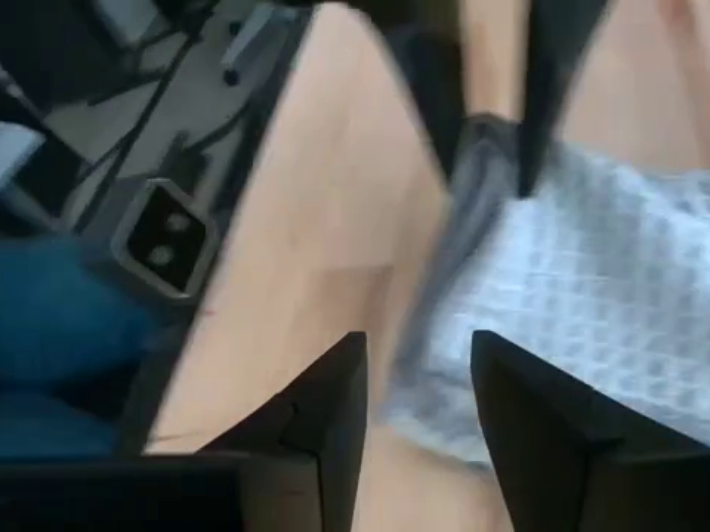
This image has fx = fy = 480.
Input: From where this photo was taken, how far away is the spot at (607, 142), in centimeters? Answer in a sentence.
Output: Along the camera's viewing axis, the spot at (607, 142) is 20.9 centimeters out.
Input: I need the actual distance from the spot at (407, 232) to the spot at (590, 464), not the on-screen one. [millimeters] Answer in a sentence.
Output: The distance separating the spot at (407, 232) and the spot at (590, 464) is roughly 173 millimeters.
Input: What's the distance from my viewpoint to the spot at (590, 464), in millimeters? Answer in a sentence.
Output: The spot at (590, 464) has a depth from the camera of 56 millimeters.
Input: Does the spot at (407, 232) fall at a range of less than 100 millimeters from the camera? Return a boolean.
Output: false
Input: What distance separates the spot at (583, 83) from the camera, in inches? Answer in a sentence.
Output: Relative to the camera, the spot at (583, 83) sits at a depth of 9.2 inches.
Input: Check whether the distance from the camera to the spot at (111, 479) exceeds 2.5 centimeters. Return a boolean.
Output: true
